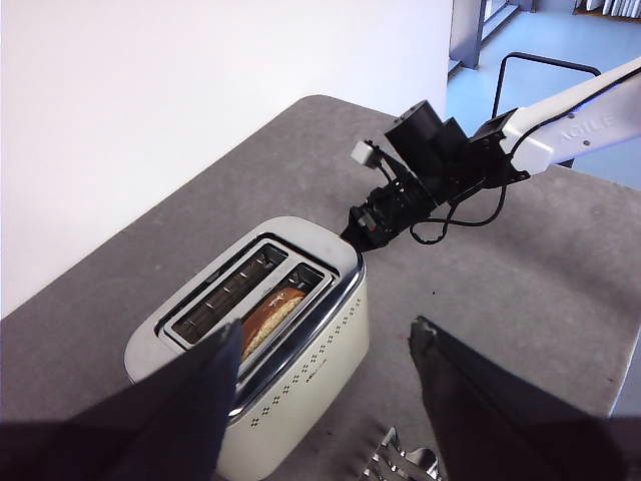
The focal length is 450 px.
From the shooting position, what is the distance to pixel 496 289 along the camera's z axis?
665 mm

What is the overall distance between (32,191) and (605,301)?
0.840 m

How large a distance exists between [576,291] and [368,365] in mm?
317

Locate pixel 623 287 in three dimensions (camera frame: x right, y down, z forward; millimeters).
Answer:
(416, 65, 644)

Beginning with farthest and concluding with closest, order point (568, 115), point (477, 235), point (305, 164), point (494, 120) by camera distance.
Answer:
point (305, 164) → point (477, 235) → point (494, 120) → point (568, 115)

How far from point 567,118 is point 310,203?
476 millimetres

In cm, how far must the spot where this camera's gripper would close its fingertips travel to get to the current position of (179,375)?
4.9

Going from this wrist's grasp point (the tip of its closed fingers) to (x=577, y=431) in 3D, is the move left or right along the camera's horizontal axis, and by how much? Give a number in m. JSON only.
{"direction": "right", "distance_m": 0.033}

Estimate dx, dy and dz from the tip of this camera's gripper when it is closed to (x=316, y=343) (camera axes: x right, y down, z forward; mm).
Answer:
(-11, 73, 312)

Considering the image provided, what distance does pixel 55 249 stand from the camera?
748mm

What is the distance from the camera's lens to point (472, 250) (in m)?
0.721

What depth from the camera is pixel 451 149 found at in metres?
0.536

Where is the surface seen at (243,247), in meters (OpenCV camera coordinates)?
(-0.097, 0.007, 0.523)

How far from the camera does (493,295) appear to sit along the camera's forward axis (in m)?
0.658

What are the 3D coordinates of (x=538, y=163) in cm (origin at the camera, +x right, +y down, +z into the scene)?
(22.1, -8.1, 48.1)

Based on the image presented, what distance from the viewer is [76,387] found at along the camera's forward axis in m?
0.625

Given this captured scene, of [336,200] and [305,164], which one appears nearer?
[336,200]

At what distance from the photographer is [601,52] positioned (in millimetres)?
2832

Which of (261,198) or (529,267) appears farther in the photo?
(261,198)

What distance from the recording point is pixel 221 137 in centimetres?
94.9

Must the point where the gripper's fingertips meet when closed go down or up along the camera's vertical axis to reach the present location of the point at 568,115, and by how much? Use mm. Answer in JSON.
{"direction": "up", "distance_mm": 147}

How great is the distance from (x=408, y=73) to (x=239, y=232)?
967 millimetres

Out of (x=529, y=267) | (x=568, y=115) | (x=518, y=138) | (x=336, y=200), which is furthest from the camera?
(x=336, y=200)

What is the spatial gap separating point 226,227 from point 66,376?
0.330 m

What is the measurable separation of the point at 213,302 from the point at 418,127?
300 millimetres

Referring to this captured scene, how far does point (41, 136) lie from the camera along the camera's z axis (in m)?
0.661

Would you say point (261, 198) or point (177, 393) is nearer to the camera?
point (177, 393)
